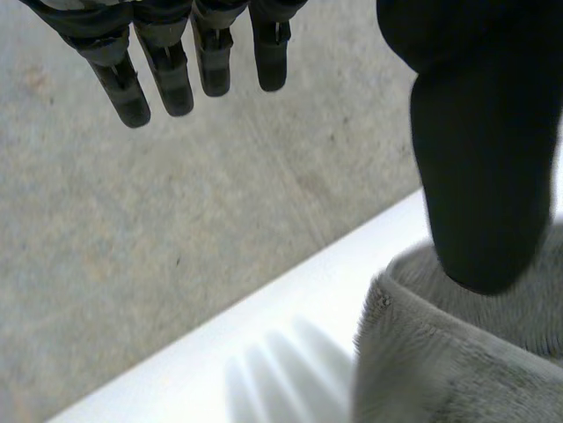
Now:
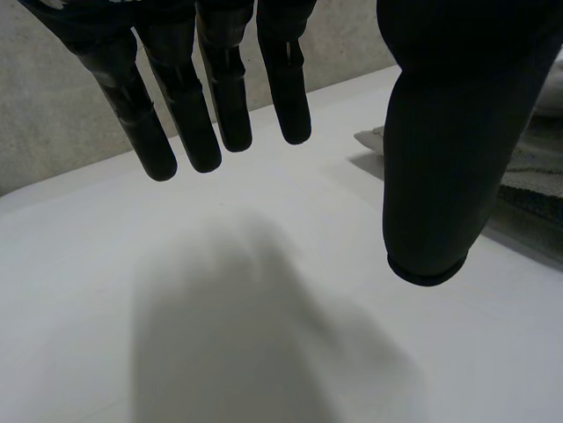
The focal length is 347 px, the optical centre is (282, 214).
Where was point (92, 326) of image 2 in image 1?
out of view
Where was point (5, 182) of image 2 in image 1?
out of view
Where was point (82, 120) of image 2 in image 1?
[73, 344]
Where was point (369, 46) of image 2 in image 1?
[391, 172]
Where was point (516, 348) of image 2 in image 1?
out of view
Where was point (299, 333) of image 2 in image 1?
out of view
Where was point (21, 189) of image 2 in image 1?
out of view
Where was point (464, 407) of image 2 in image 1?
out of view
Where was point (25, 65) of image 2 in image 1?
[6, 299]
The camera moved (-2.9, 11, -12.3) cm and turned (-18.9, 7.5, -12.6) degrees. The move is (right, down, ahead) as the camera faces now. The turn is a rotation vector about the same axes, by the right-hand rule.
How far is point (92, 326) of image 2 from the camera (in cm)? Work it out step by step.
In image 1: out of view, so can't triangulate
Depth by eye ≈ 26.4 cm
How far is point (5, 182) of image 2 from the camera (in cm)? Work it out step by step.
In image 1: out of view, so can't triangulate
Depth by eye ≈ 57.2 cm
